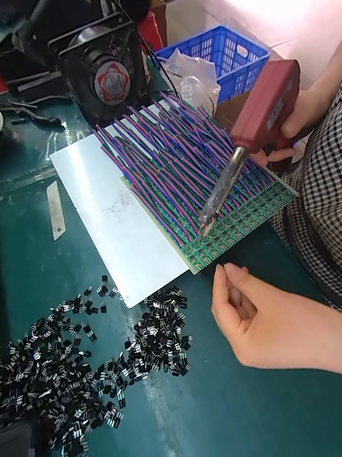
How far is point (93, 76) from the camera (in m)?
0.300
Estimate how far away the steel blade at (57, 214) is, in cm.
30.2
